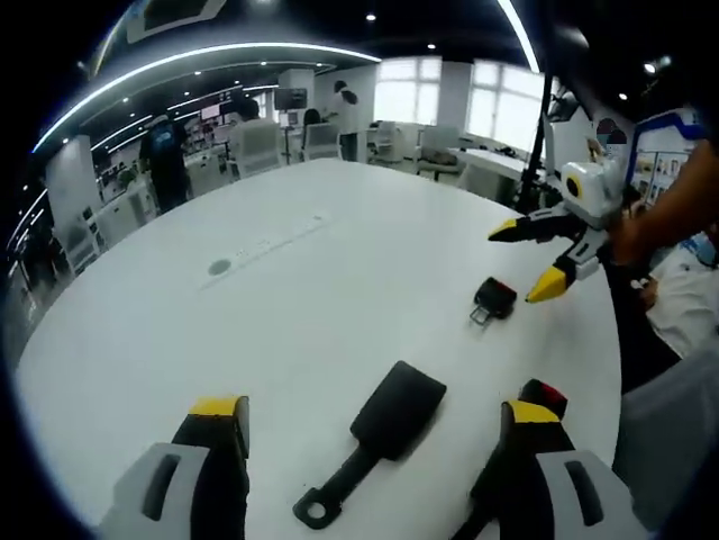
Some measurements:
Q: Camera-wise, pixel (397,286) or pixel (439,426), which is closer?
A: pixel (439,426)
Q: Camera-wise, pixel (242,368) or pixel (335,261), which is closer?
A: pixel (242,368)
Q: Camera-wise, pixel (399,460) or pixel (491,113), which is closer?
A: pixel (399,460)
Q: the depth at pixel (203,242)? In metres, please. Roughly is fine.
A: 0.39 metres
Q: I'm wondering how far pixel (399,460) is from pixel (335,261). In metres, please. Roughly is fine.
A: 0.27 metres
